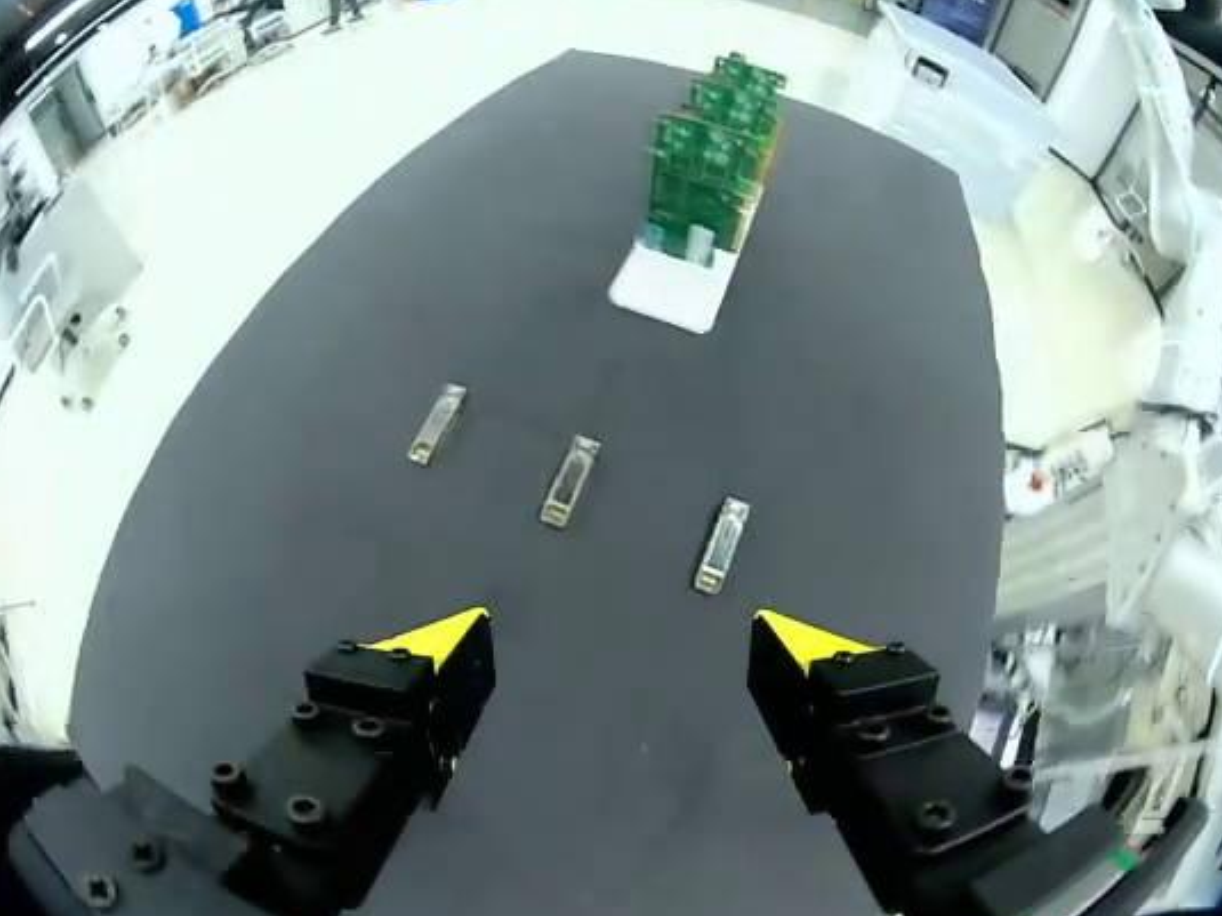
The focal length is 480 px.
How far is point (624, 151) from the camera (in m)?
0.465
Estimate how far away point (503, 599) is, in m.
0.258
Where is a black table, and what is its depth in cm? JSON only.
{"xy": [359, 572], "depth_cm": 25.4}
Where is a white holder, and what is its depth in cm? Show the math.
Pixel: (674, 293)
Edges: (625, 261), (722, 295)
Size in pixels = sqrt((722 - 625)**2 + (295 - 261)**2) = 103 px
Physical size ~ 8.3 cm
Distance = focal length * physical size / size in pixels = 480 * 8.3 / 103 = 38.7 cm
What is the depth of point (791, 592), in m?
0.272
